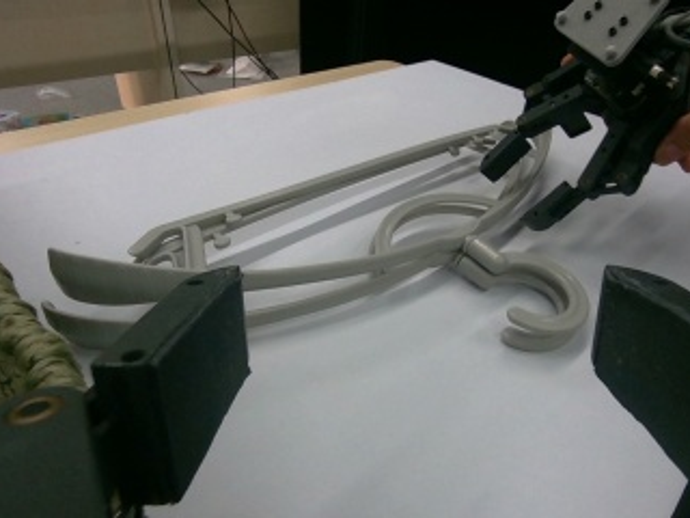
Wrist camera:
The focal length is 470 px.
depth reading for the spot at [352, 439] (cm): 21
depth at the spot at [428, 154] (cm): 40
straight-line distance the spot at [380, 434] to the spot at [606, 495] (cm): 10
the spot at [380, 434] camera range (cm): 21
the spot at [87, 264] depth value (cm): 23
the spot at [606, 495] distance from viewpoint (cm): 19
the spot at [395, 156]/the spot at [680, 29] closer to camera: spot at [680, 29]
